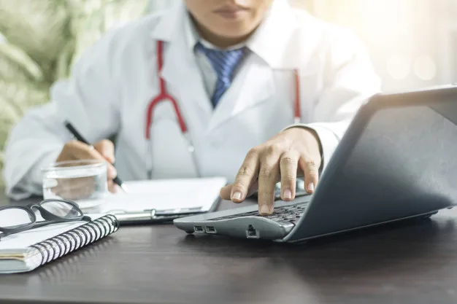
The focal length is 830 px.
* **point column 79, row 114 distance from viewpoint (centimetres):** 146
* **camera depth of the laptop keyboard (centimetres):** 84
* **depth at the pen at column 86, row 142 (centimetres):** 116
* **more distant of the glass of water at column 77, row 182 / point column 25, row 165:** point column 25, row 165
